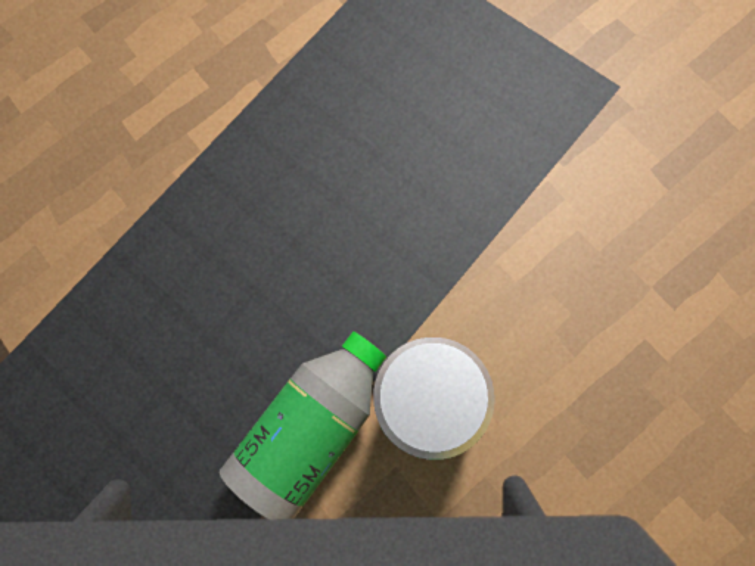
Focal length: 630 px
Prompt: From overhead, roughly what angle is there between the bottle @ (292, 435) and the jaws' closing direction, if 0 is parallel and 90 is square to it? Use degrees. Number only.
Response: 52

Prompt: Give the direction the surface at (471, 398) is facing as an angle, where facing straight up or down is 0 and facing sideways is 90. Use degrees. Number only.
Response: 0

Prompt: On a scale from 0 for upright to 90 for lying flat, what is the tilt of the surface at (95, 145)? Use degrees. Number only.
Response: 90

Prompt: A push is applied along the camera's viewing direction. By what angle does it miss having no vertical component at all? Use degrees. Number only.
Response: 75

